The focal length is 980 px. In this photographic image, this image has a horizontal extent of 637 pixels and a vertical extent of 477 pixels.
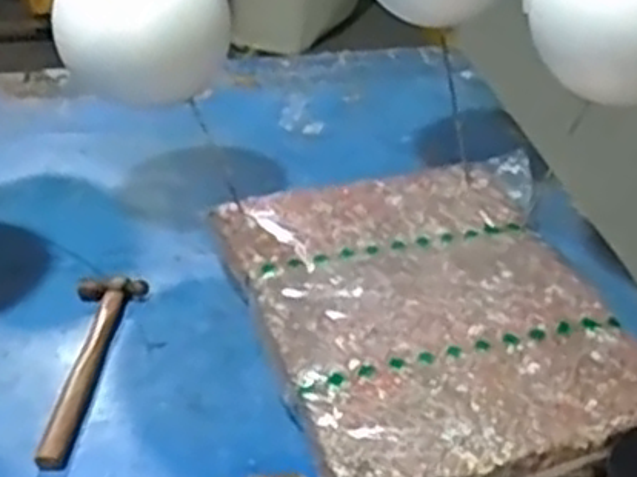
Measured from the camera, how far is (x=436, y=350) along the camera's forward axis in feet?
3.16

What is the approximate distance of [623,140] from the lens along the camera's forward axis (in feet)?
8.68

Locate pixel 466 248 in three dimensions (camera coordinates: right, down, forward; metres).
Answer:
(0.171, 0.012, 1.124)

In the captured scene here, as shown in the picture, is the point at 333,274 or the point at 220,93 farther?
the point at 220,93

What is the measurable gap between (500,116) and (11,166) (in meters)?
0.78

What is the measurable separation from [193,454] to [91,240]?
1.406 ft

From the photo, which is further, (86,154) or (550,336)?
(86,154)

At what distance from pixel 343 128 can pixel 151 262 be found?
450mm

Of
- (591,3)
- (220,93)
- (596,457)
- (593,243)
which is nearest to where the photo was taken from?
(596,457)

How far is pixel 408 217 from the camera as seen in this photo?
3.870 ft

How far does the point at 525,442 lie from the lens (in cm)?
85.4

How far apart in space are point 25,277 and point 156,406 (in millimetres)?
297

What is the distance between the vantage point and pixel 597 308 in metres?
1.02

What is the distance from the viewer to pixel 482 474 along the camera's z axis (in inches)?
32.79

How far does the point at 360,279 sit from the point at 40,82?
33.36 inches

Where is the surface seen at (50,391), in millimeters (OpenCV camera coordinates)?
(-269, 154, 1006)

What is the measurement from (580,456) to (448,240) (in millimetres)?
347

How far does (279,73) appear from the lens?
5.701ft

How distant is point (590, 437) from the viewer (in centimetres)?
86.9

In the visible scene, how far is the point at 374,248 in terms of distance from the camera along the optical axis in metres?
1.12

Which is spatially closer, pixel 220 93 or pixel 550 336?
pixel 550 336

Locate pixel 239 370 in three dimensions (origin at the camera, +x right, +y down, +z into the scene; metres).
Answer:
(-0.082, 0.137, 1.031)

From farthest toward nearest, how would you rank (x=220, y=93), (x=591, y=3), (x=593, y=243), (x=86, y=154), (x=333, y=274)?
(x=220, y=93)
(x=86, y=154)
(x=593, y=243)
(x=333, y=274)
(x=591, y=3)
